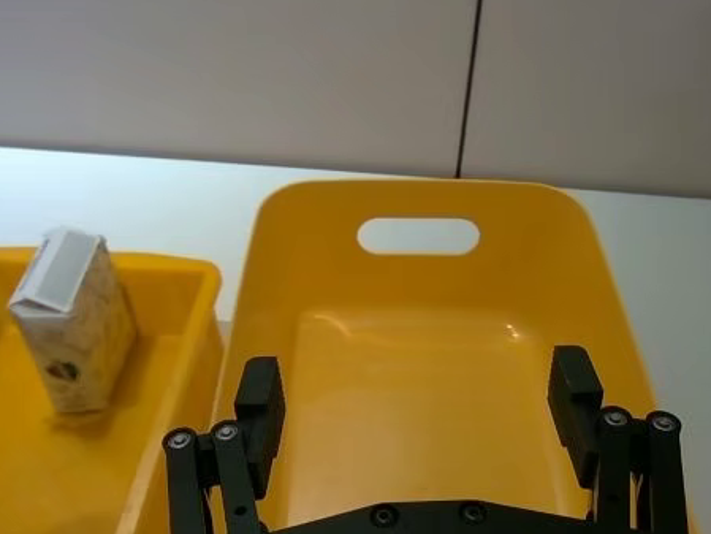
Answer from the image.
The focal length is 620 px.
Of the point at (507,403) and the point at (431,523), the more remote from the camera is the point at (507,403).
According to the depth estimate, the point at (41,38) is 547 millimeters from the camera.
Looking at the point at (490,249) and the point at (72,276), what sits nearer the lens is the point at (72,276).
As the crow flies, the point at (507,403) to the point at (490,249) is 106 millimeters.
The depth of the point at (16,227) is 533 millimeters.
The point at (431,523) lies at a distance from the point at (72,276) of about 288 millimeters.
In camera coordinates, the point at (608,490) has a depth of 136 millimeters.
